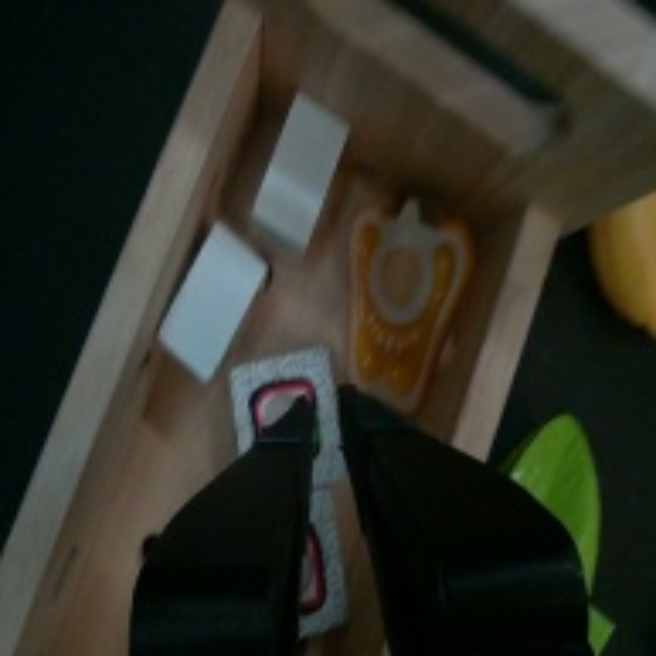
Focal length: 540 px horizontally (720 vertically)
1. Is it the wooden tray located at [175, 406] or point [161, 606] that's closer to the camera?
It's point [161, 606].
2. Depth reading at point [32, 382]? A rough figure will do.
I'd say 21 cm.
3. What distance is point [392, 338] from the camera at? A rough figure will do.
About 20 cm.
